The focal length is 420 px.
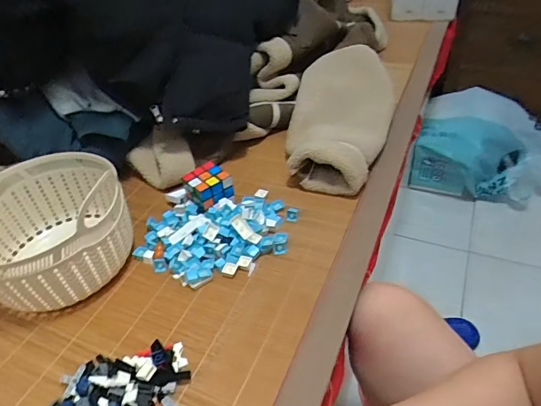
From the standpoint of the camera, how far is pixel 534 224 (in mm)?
1288

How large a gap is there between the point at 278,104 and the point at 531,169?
1002 mm

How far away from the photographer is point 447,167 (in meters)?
1.331

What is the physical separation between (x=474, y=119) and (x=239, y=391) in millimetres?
1251

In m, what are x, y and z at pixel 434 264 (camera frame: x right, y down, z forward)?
(0.479, 0.180, 1.231)

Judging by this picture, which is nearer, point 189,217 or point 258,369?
point 258,369

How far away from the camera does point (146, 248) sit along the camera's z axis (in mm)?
637

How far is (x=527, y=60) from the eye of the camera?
4.684 feet

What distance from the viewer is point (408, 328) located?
1.720 ft

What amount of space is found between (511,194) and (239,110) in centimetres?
98.9

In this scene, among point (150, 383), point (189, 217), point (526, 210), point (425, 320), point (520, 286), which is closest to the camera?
point (150, 383)

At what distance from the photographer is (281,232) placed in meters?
0.638

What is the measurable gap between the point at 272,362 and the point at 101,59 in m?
0.546

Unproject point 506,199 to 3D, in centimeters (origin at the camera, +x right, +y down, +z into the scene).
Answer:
(75.1, -1.0, 135.0)

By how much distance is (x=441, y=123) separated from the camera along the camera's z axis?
1.395m

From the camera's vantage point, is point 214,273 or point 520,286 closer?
point 214,273

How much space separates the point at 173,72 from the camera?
74.4 centimetres

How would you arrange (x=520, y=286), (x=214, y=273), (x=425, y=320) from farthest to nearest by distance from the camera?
(x=520, y=286), (x=214, y=273), (x=425, y=320)

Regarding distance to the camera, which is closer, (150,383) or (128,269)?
(150,383)

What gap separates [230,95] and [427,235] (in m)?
0.780

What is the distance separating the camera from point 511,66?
143.0 centimetres

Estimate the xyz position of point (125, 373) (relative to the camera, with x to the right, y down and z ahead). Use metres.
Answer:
(-0.166, 0.196, 0.478)

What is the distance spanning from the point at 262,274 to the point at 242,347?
0.109 m
